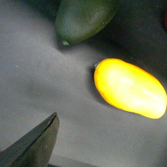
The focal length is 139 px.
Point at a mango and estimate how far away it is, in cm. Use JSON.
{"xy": [129, 86], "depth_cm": 16.9}
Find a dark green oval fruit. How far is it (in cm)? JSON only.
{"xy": [82, 17], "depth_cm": 14.1}
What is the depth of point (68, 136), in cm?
19.0
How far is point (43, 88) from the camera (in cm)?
17.3
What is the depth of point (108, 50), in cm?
19.7
